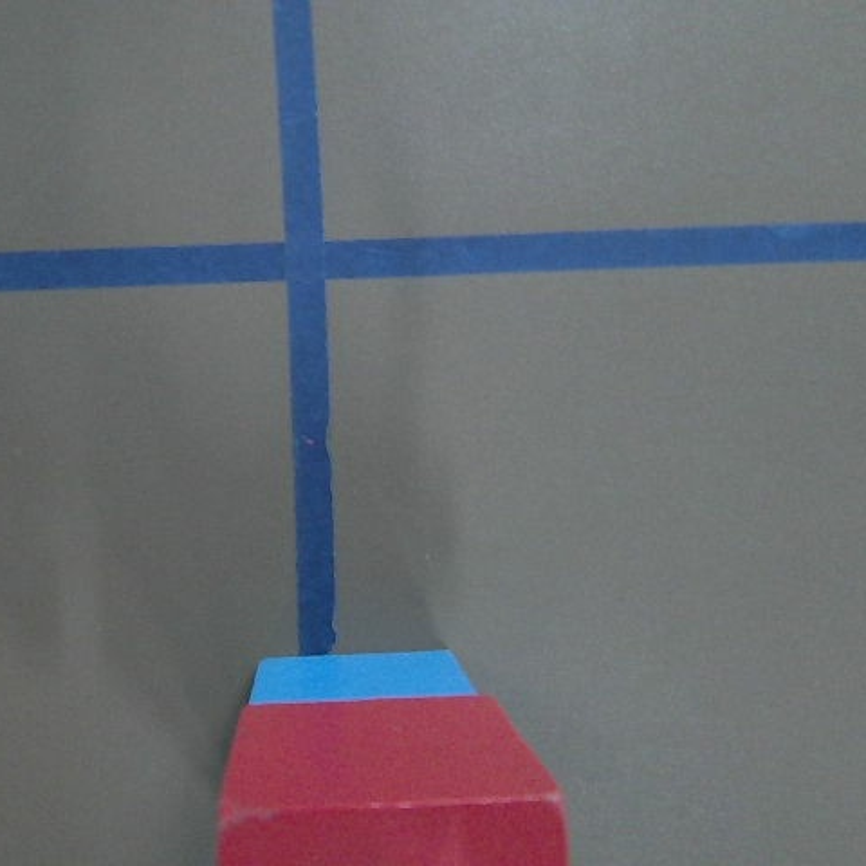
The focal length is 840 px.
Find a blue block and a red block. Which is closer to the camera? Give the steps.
Blue block: pixel (359, 677), depth ≈ 19.7 cm
Red block: pixel (390, 785), depth ≈ 13.0 cm
Compare the depths: 13.0 < 19.7
Answer: red block
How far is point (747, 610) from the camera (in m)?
0.220
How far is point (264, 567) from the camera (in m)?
0.218
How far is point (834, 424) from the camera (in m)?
0.219
